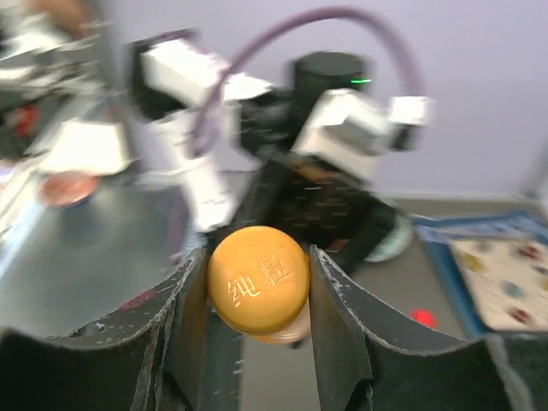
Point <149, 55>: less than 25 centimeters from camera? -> no
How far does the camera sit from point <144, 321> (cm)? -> 7.8 centimeters
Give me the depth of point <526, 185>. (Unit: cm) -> 97.7 centimeters
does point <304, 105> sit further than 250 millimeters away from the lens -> yes
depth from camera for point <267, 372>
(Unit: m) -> 0.601 meters
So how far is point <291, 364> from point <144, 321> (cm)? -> 58.6 centimeters
